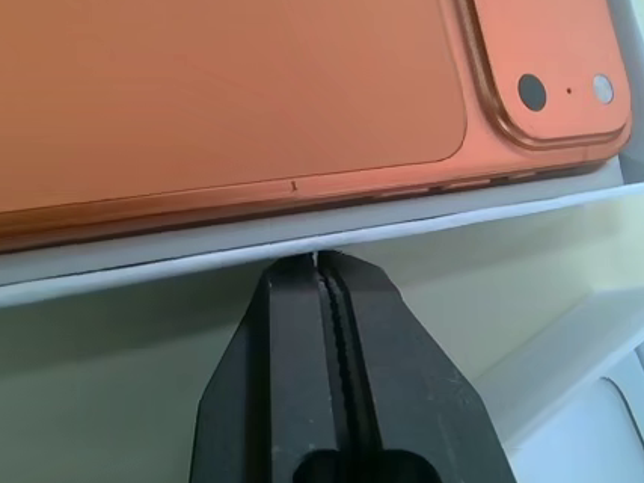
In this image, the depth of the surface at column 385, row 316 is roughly 7.8 centimetres.
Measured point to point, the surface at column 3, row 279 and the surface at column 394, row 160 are 5.7 centimetres apart.
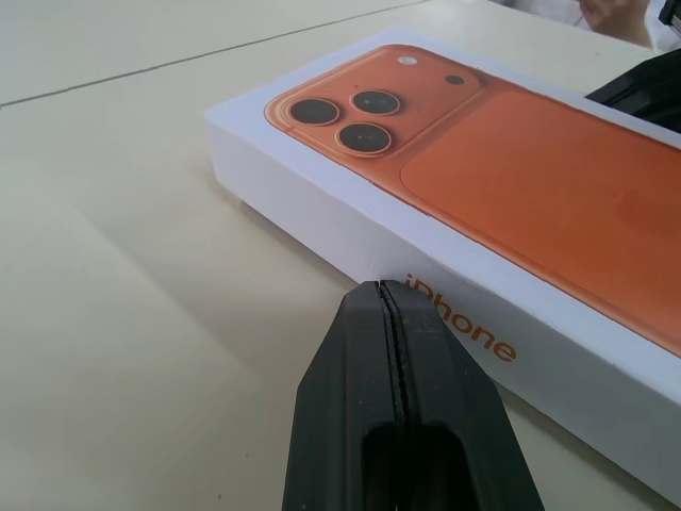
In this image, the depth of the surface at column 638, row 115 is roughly 14.0 centimetres.
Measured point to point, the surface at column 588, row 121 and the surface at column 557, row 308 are 8.0 centimetres apart.
